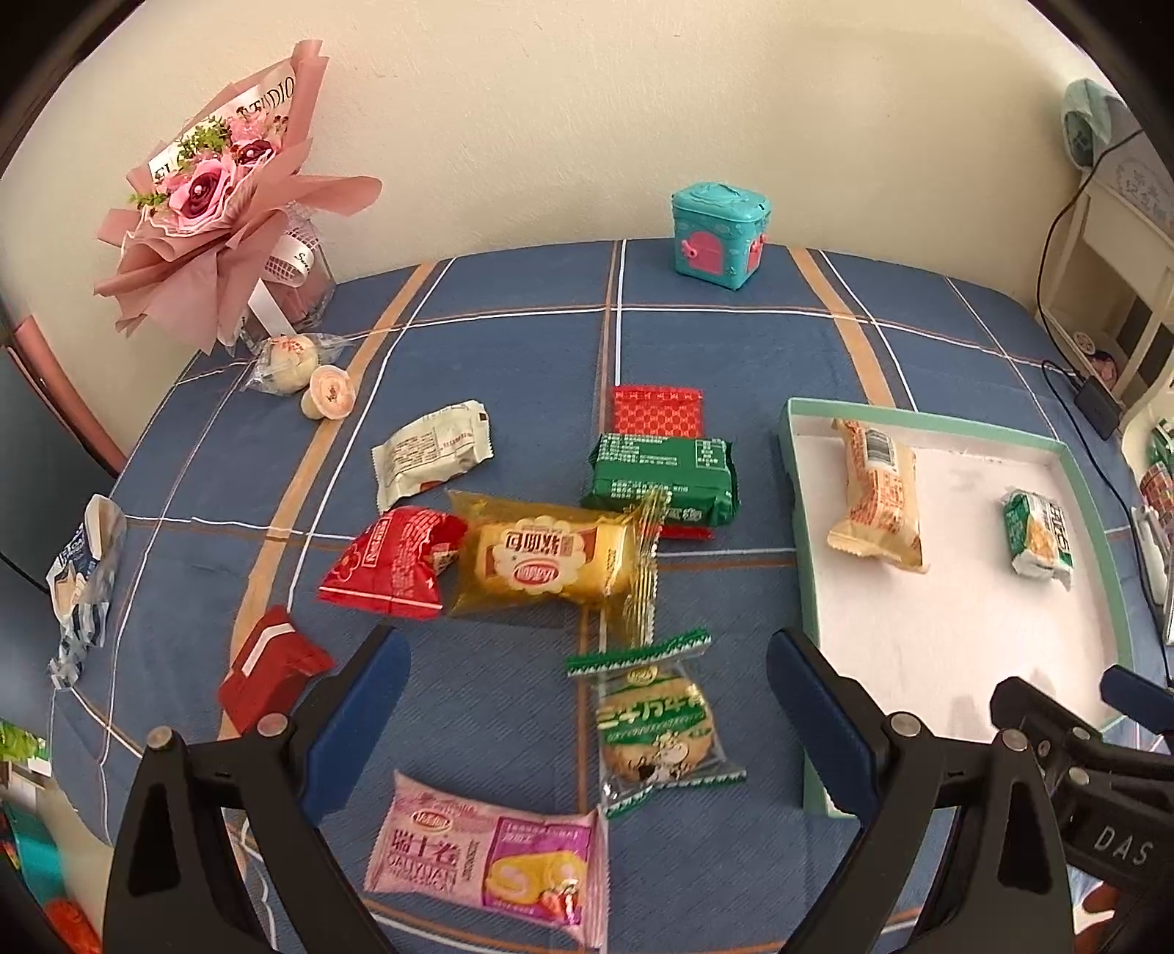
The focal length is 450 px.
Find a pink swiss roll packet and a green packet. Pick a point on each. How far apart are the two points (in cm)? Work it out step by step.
Pink swiss roll packet: pixel (540, 869), depth ~ 13.2 cm
Green packet: pixel (629, 465), depth ~ 22.6 cm
Offset in the image plane ~ 16.5 cm
Depth offset = 22.6 - 13.2 = 9.4 cm
Straight-line distance = sqrt(offset in the image plane**2 + depth offset**2) = sqrt(16.5**2 + 9.4**2) = 19.0 cm
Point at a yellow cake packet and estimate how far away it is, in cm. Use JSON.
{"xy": [882, 525], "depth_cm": 19.2}
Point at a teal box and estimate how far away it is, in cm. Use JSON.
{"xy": [719, 223], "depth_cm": 32.3}
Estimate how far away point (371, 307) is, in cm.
42.6
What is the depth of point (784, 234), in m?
0.44
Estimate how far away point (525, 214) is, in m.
0.46
